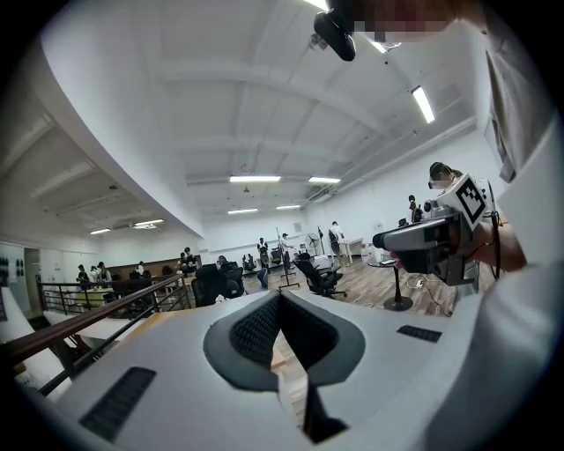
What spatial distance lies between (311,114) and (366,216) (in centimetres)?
359.9

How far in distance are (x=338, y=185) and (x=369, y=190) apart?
1217 mm

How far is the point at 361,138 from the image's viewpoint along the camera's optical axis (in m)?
3.19

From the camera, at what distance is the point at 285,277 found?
447.0 centimetres

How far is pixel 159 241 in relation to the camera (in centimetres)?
456.4

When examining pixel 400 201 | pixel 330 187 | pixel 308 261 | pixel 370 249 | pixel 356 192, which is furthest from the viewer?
pixel 330 187

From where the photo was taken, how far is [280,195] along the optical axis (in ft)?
19.52

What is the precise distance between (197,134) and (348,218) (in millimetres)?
5315

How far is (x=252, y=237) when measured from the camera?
584.2cm

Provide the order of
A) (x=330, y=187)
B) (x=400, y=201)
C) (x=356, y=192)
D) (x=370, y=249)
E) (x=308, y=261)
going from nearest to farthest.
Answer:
(x=308, y=261), (x=400, y=201), (x=370, y=249), (x=356, y=192), (x=330, y=187)

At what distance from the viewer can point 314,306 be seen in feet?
0.25

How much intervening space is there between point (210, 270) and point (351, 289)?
2520 mm

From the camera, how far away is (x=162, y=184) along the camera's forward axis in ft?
5.57

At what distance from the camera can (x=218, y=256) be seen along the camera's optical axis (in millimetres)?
5435

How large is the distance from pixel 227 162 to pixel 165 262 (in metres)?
4.93

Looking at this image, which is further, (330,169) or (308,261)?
(330,169)

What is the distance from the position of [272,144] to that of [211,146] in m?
1.49

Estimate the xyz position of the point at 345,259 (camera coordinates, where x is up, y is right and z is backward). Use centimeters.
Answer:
(-116.9, 231.3, -423.1)

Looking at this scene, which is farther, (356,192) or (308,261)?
(356,192)

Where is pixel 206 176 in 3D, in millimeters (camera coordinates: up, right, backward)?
(1463, -2145, -3535)

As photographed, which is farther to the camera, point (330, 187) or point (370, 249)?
point (330, 187)

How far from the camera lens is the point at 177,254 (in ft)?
15.82

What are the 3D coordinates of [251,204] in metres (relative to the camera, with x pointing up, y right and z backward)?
(0.916, -1.195, -5.691)
